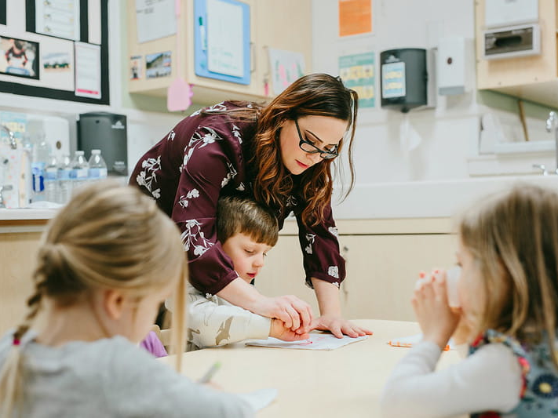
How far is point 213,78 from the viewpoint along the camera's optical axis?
296cm

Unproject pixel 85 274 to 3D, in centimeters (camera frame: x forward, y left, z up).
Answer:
(61, 18, -6)

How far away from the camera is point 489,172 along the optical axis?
319 centimetres

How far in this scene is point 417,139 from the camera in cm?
344

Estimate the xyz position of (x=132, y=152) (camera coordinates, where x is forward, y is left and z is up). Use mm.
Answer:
(3017, 669, 258)

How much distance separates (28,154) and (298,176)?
1.19 meters

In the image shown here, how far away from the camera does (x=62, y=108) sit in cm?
274

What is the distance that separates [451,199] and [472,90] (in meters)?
0.94

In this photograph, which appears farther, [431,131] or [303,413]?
[431,131]

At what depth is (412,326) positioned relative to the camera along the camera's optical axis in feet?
4.76

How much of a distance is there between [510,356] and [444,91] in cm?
274

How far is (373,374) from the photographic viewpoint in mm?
995

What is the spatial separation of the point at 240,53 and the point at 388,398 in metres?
2.56

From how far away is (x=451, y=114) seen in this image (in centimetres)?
333

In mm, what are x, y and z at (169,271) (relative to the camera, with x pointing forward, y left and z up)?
(660, 110, -63)

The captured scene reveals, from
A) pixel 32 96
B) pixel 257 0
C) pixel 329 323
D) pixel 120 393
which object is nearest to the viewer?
pixel 120 393

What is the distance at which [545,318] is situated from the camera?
0.66 m

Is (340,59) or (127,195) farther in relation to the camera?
(340,59)

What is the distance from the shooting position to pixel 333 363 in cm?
107

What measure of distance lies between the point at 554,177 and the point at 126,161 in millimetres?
1721

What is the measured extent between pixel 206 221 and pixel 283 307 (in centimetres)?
23

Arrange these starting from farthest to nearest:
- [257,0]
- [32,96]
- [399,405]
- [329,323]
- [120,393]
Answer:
[257,0]
[32,96]
[329,323]
[399,405]
[120,393]

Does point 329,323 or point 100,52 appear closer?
point 329,323
